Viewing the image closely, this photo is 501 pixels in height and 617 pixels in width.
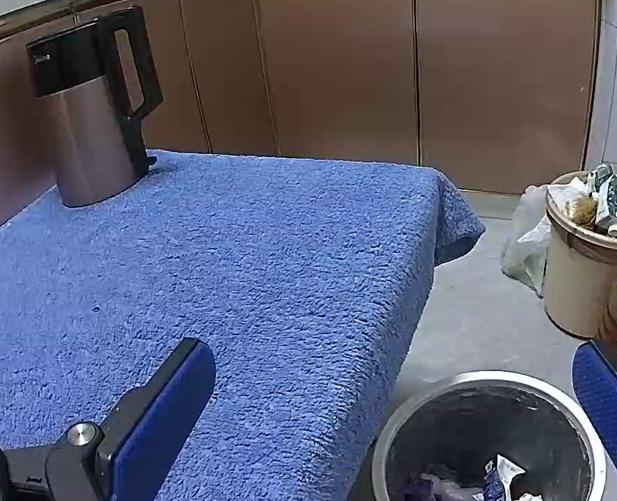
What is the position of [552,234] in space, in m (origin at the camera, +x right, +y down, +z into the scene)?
(0.459, -0.026, 0.719)

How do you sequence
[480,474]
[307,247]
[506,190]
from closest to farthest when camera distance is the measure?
[307,247] → [480,474] → [506,190]

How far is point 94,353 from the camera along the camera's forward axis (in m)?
0.307

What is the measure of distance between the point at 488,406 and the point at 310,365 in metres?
0.310

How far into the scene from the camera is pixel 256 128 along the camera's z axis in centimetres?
119.2

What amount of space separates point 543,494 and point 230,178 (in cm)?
57.3

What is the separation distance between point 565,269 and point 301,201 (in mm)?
554

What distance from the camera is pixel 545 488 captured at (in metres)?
0.428

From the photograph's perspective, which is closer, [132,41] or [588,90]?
[132,41]

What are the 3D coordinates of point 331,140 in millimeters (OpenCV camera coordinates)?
(62, -315, 1201)

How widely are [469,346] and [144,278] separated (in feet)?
2.175

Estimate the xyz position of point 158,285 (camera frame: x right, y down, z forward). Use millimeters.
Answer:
(-135, 32, 366)

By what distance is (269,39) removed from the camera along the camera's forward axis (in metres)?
1.095

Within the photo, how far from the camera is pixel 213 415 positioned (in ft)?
0.807

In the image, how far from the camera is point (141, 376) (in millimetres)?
279

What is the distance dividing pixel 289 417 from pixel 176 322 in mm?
131

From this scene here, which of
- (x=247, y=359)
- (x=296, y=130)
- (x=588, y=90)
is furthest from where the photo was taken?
(x=296, y=130)

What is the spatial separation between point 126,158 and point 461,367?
689 millimetres

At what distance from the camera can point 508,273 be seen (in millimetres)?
951

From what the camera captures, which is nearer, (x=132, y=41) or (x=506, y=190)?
(x=132, y=41)

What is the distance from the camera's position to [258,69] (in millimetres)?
1137

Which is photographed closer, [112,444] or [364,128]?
[112,444]

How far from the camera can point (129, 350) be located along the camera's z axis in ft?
0.998
